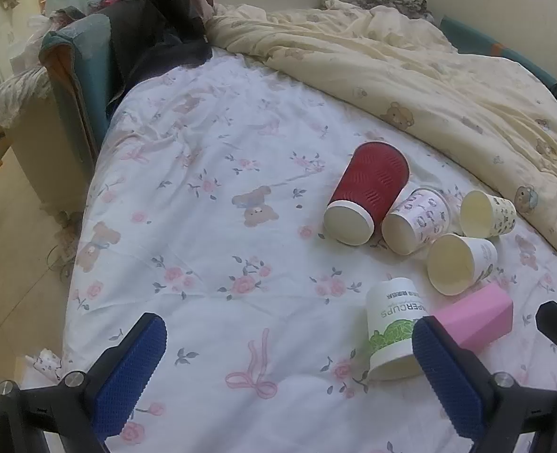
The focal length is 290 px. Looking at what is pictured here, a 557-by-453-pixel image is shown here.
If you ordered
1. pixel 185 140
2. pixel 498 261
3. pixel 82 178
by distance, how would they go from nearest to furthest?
pixel 498 261, pixel 185 140, pixel 82 178

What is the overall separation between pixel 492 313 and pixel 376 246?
0.159 meters

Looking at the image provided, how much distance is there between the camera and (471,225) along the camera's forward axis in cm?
34.0

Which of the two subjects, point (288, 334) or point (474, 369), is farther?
point (288, 334)

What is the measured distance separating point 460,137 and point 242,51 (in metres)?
0.627

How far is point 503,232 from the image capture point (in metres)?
0.320

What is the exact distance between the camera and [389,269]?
12.42 inches

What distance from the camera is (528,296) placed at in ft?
0.927

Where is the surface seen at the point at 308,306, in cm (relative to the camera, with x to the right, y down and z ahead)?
(2.9, 7.9, 27.9)

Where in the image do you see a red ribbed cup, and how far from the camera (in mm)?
[367,193], 314 mm

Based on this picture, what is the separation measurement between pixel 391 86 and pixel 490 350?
1.610ft

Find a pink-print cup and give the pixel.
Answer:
[416, 220]

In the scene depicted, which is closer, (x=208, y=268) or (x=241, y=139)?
(x=208, y=268)

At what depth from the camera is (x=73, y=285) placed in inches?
9.89

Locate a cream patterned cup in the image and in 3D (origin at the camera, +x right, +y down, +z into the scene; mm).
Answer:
(486,213), at (271, -19, 310)

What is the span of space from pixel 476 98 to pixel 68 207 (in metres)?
1.277

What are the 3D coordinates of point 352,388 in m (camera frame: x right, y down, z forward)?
(0.065, 0.146, 0.228)

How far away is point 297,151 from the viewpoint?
441mm

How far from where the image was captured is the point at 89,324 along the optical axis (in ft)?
0.716

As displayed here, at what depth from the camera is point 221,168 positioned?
39.5 centimetres

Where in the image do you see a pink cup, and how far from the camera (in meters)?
[475,316], 0.223 meters
